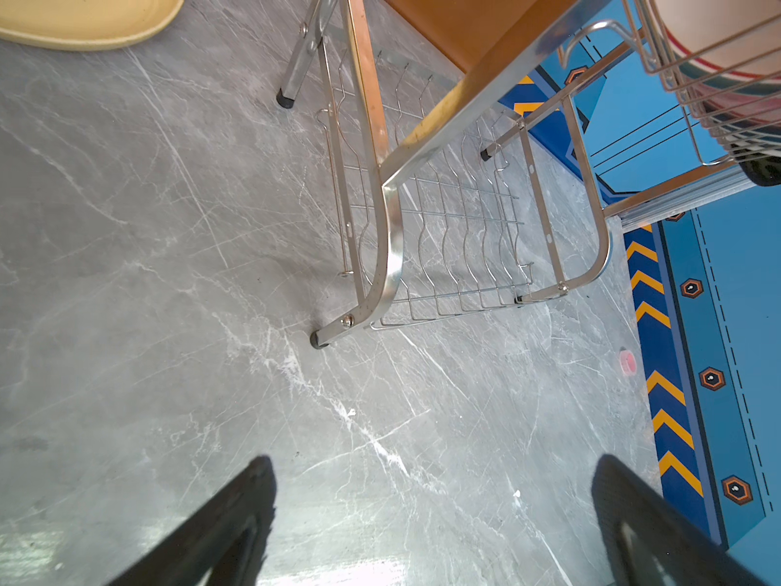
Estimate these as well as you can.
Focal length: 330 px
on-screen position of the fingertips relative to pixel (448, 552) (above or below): Above.
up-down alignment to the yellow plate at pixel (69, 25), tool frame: 14.0 centimeters up.
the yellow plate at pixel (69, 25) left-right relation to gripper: Left.
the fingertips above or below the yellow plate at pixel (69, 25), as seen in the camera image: Below.
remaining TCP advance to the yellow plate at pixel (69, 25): 22.8 centimeters.
